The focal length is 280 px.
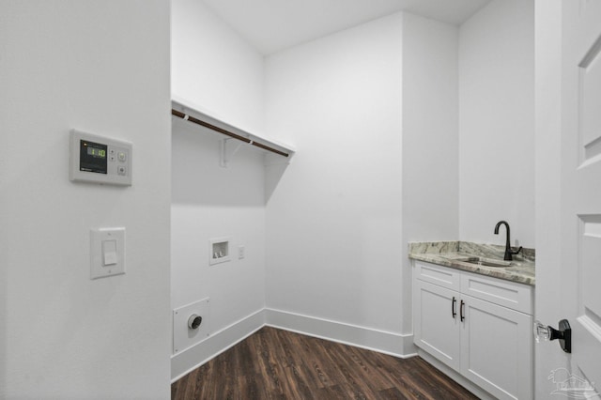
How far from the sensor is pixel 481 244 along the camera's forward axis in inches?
94.3

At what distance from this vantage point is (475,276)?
72.4 inches

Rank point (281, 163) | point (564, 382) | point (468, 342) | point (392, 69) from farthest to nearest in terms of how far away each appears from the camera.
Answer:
point (281, 163) → point (392, 69) → point (468, 342) → point (564, 382)

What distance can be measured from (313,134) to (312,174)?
1.27 ft

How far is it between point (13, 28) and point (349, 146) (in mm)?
2275

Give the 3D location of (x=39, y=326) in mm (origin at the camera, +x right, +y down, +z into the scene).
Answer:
(-571, 277, 621)

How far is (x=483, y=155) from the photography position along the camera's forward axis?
7.93ft

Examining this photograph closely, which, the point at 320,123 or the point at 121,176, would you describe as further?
the point at 320,123

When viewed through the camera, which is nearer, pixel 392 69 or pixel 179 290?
pixel 179 290

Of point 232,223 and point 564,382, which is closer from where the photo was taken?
point 564,382

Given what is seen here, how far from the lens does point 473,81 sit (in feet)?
8.20

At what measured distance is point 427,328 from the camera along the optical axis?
2186 millimetres

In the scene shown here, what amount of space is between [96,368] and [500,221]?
266 cm

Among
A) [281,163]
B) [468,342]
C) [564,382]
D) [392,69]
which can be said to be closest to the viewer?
[564,382]

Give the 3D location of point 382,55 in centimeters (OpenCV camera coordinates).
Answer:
(72, -126, 247)

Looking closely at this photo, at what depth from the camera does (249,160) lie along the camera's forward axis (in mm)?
2789

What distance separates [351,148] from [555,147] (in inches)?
71.5

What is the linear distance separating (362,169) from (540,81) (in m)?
1.64

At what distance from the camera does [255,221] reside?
9.48 feet

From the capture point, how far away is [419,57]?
2459 mm

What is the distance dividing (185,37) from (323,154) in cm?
146

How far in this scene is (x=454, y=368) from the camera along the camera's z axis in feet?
6.29

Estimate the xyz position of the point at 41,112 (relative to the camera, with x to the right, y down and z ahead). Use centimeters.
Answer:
(-58, -20, 63)
